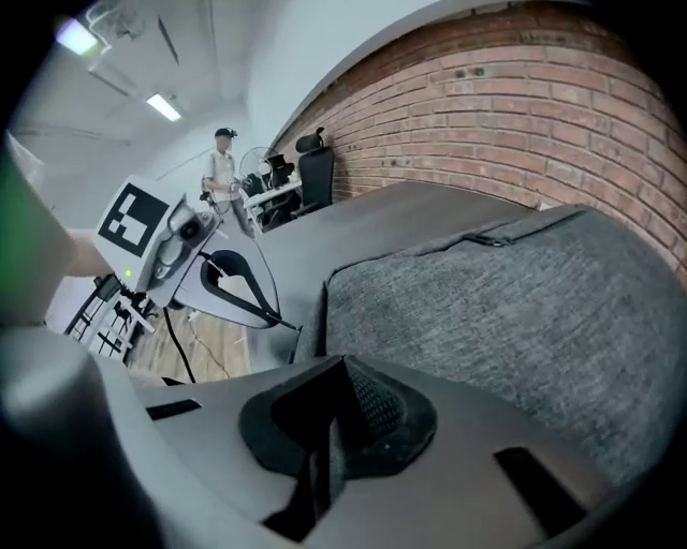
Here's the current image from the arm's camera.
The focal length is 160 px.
### As seen in the photo, which lies farther from the camera: point (258,156) or point (217,272)? Answer in a sentence.
It would be point (258,156).

### Looking at this photo, what's the depth of point (429,234)? Round it. Answer in a sentence.
Its depth is about 32 cm.

### Give the depth of point (287,334) relative to the camera. Round it. Tell me briefly.
Close to 21 cm.

### How far is point (472,213) from where the picture was taken? Round it. Answer in a sentence.
I'd say 35 cm.

### Please compute the straight-line distance between point (258,156) and point (217,272). Round it. Tell me briefly.
Best guess: 320 cm.

### closer to camera: point (245,159) or point (225,343)? Answer in a sentence.
It's point (225,343).

